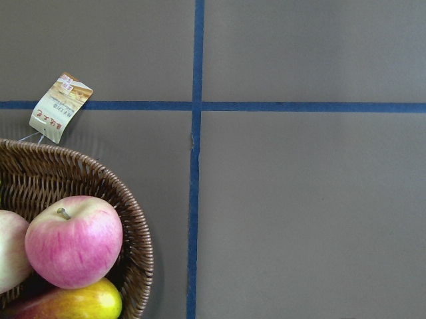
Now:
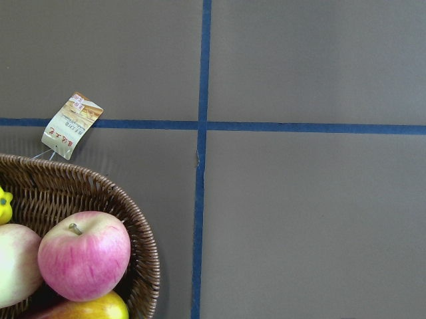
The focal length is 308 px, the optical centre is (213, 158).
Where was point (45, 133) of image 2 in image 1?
[33, 116]
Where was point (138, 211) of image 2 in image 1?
[130, 195]
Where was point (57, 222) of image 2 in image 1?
[46, 207]
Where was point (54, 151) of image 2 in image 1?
[42, 134]
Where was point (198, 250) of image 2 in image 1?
[194, 236]
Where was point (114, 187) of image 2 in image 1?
[104, 170]
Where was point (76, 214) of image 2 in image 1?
[65, 199]
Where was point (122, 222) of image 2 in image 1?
[114, 207]
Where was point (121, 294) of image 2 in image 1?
[114, 281]
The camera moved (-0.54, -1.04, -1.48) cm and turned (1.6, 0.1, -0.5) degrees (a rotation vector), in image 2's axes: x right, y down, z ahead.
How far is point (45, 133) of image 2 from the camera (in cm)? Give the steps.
Same point in image 1: (33, 116)
Lens distortion: small
Without the rotation = (33, 116) rotated by (-1.6, -0.1, 0.5) degrees = (33, 123)
Parallax in x = 33 − 45 = -12 px
Pixels from centre = 33 − 213 = -180 px
Depth = (focal length × move right − pixels from centre × move ahead) / parallax = (308 × (-0.54) − (-180) × (-1.48)) / (-12) = (-166.32 − 266.4) / (-12) = -432.72 / (-12) = 36.1 cm
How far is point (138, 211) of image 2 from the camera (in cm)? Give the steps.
Same point in image 1: (130, 195)
Lens distortion: small
Without the rotation = (130, 195) rotated by (-1.6, -0.1, 0.5) degrees = (129, 203)
Parallax in x = 129 − 138 = -9 px, too small to triangulate
Depth by eye ≈ 30.9 cm
